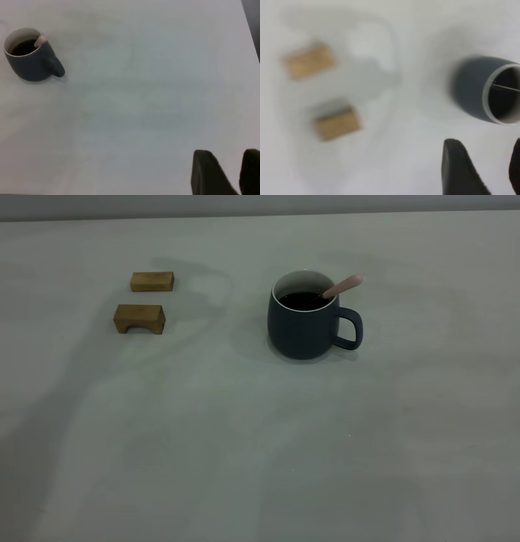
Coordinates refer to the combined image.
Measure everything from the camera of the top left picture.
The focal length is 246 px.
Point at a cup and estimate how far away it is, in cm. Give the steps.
Location: (30, 65)
Opposite edges: (12, 69), (50, 46)
Apparent size = √((50 − 12)² + (69 − 46)²) = 44 px
Real size ≈ 9.5 cm
Distance = focal length × real size ÷ apparent size = 246 × 9.5 ÷ 44 = 53.1 cm
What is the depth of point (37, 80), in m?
0.566
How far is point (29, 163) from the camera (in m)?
0.475
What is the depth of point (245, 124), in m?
0.526
